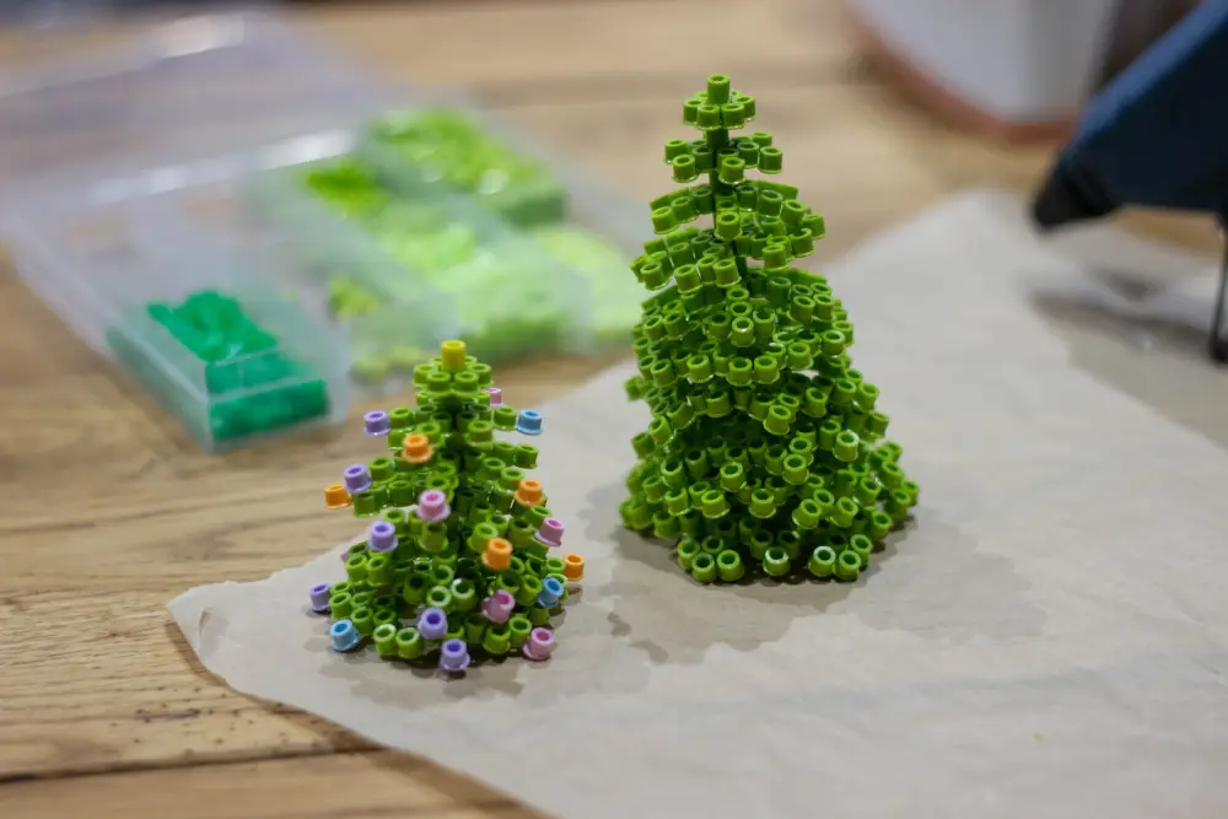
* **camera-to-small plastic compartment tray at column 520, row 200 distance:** 49.4 cm
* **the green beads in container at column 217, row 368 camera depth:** 42.1 cm
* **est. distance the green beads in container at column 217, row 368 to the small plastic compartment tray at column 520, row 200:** 10.2 cm
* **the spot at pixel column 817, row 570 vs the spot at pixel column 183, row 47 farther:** The spot at pixel column 183, row 47
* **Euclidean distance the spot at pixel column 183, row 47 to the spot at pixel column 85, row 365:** 16.6 cm
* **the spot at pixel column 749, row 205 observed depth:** 37.3 cm
